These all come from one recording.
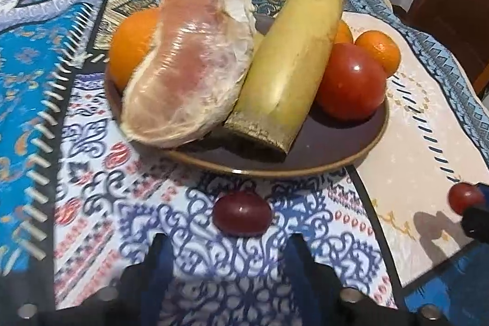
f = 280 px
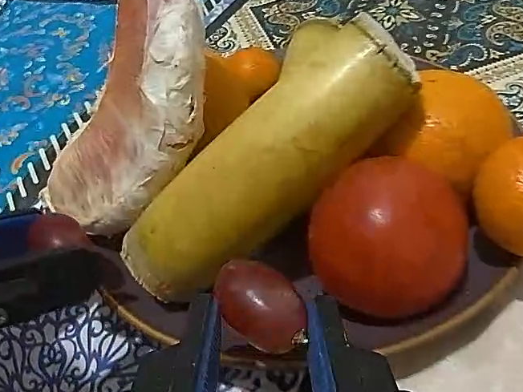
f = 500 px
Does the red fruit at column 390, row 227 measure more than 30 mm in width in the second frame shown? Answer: Yes
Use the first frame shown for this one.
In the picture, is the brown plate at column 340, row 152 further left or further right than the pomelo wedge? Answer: Right
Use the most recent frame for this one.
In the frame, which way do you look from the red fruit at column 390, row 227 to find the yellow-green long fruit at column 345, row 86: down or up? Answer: Up
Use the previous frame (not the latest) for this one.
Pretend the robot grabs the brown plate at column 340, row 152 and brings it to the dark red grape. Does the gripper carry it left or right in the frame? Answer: Left
